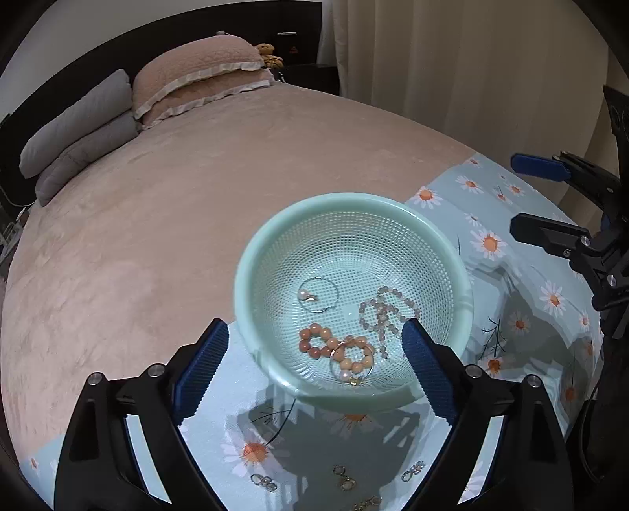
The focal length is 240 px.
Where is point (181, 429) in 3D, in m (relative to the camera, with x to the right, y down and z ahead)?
(-0.131, 0.171, 0.166)

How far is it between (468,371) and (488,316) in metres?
0.241

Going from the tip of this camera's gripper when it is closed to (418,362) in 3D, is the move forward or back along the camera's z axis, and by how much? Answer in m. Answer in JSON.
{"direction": "back", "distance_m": 0.038}

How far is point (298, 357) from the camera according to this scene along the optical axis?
8.69 inches

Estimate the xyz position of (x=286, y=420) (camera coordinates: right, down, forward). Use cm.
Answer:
(-2.6, 15.2, 18.6)

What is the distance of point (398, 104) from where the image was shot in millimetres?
1116

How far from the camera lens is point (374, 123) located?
0.596 m

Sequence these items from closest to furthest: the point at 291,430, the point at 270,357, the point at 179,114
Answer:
the point at 270,357 → the point at 291,430 → the point at 179,114

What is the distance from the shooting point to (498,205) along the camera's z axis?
0.350 metres

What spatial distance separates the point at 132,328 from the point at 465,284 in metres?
0.371

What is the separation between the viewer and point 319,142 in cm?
49.6

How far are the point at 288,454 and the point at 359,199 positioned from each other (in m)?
0.263

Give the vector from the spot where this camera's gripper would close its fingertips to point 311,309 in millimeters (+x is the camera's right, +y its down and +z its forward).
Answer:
(-3, 22, 126)

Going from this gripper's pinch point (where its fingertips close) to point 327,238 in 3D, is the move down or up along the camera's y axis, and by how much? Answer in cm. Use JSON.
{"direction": "up", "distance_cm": 5.5}

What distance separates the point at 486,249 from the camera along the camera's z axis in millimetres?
297

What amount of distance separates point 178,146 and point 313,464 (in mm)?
745

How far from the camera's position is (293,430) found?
7.08 inches

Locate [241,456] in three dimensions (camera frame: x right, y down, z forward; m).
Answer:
(-0.066, 0.185, 0.158)

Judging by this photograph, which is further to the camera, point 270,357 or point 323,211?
point 323,211

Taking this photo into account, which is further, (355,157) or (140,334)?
(355,157)

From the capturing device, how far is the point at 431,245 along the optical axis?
22.7 cm

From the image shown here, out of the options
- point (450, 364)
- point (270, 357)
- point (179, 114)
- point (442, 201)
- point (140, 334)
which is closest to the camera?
point (450, 364)

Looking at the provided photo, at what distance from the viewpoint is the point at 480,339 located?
225 millimetres

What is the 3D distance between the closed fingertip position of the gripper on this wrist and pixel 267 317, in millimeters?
103

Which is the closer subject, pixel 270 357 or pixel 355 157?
pixel 270 357

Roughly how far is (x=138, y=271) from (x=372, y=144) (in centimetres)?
51.8

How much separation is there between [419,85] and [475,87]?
32.3 cm
